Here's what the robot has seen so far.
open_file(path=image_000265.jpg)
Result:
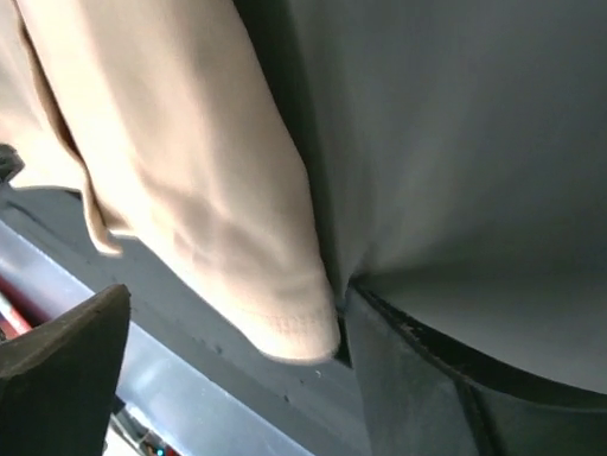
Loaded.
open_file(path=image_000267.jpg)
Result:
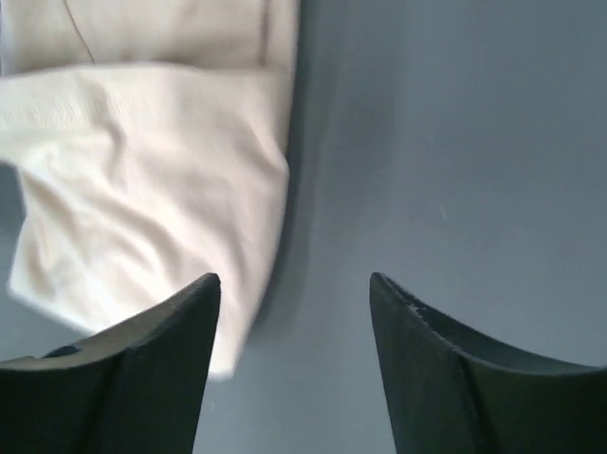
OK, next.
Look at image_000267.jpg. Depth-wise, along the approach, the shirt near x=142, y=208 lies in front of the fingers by 0.070 m.
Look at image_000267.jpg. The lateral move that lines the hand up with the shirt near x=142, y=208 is 0.091 m left.
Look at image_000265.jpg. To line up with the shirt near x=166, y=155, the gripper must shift left.
